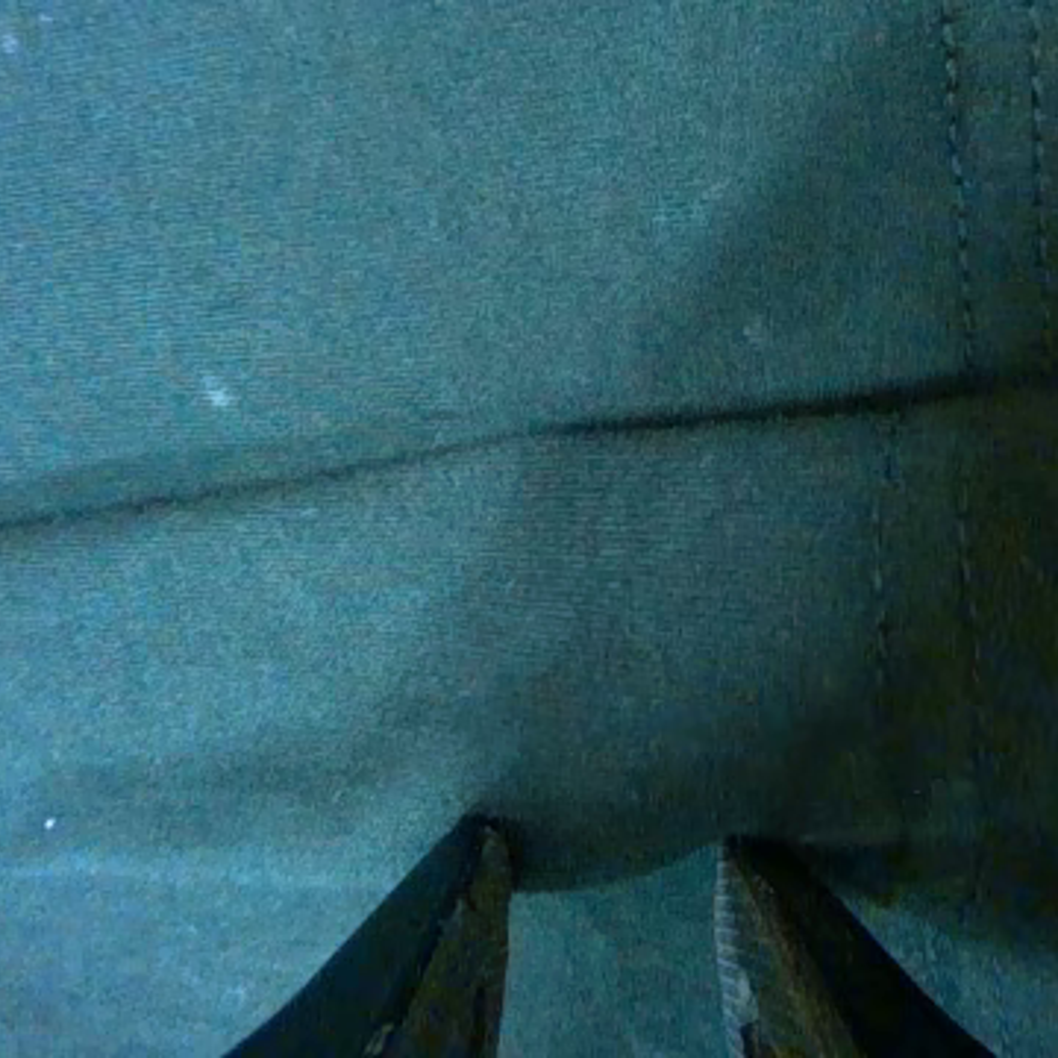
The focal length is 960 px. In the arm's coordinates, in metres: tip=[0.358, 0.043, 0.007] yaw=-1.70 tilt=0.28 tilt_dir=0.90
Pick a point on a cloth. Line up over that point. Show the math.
Cloth: pixel (424, 412)
Going straight down, the gripper lands at: (626, 827)
Error right in the image ~ -0.022 m
Error up in the image ~ 0.044 m
Image right, in the arm's axes = (cos(yaw), sin(yaw)) = (cos(-1.70), sin(-1.70)) = (-0.129, -0.992)
Image up, in the arm's axes = (-sin(yaw), cos(yaw)) = (0.992, -0.129)
Move = error right * image right + error up * image up = -0.022 * (-0.129, -0.992) + 0.044 * (0.992, -0.129) = (0.046, 0.016) m
New position = tip + move = (0.358, 0.043) + (0.046, 0.016) = (0.404, 0.059) m
Length of the move = sqrt(0.046**2 + 0.016**2) = 0.049 m
Lined up already (within 0.02 m)? 0.049 >= 0.02, so no
